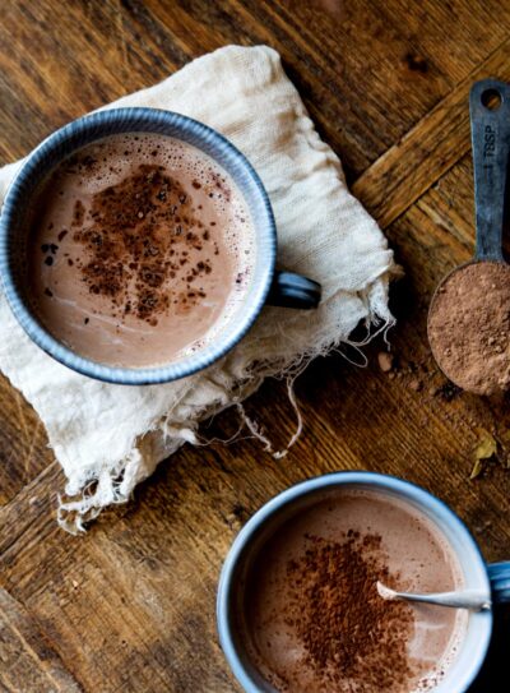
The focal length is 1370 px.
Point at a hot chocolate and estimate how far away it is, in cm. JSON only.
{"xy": [138, 249], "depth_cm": 49.7}
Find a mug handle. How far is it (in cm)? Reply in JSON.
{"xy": [293, 291], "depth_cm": 48.7}
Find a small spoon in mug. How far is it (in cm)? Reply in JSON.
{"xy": [440, 597], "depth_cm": 49.1}
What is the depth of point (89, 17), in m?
0.53
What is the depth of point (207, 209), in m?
0.50
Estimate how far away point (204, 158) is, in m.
0.50
